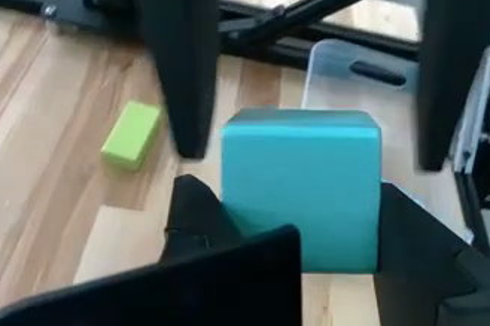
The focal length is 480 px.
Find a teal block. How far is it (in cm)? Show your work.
Position in the image: (300, 154)
Opposite edges: (222, 189), (379, 192)
Apparent span = √((379 - 222)² + (192 - 189)²) = 157 px
True span ≈ 3.0 cm
Depth = focal length × true span / apparent span = 480 × 3.0 / 157 = 9.2 cm
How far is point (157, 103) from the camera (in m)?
0.458
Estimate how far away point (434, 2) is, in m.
0.088
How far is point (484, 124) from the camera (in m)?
0.605
